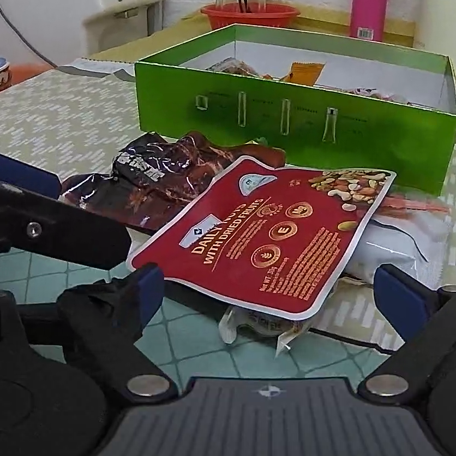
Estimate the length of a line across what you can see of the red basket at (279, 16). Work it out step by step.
Physical span ≈ 16.3 cm
Opposite edges: (208, 17), (299, 14)
Apparent span = sqrt((299 - 208)^2 + (17 - 14)^2) = 91 px
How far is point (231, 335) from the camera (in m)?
0.180
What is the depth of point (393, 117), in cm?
28.1
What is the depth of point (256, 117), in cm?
32.4
